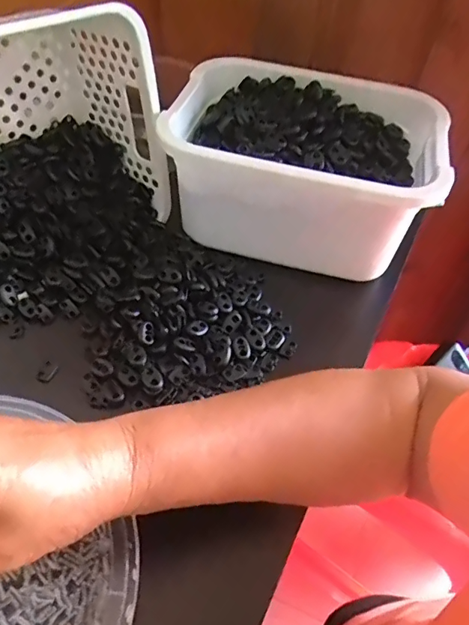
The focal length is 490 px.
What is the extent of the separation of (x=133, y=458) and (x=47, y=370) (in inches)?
6.40

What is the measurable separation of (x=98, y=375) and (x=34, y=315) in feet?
0.287

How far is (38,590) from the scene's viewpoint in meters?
0.288

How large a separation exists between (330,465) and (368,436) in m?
0.030

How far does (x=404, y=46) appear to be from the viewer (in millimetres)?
557

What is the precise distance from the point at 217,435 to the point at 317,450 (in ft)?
0.218

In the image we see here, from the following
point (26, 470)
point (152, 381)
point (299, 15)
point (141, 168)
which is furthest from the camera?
point (299, 15)

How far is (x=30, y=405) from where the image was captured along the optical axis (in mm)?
352

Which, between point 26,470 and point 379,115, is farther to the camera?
point 379,115

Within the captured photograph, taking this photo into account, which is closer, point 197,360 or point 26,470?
point 26,470

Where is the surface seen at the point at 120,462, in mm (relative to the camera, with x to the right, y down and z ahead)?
(-59, 78, 255)

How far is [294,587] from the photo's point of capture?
906 millimetres

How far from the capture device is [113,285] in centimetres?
43.3

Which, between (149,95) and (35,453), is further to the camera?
(149,95)

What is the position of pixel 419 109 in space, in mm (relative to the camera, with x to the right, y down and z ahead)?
(175, -192, 462)

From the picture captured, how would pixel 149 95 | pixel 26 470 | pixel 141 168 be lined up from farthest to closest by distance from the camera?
pixel 141 168 → pixel 149 95 → pixel 26 470

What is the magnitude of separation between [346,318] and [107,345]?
0.238 m

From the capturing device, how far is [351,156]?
1.508 feet

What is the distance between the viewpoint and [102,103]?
482 mm

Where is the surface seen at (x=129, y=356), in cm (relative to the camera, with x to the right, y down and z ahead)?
(-8.3, 3.5, 39.2)

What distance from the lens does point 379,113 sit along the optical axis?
1.637ft

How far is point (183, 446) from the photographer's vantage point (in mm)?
272

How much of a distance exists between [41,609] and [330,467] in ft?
0.617
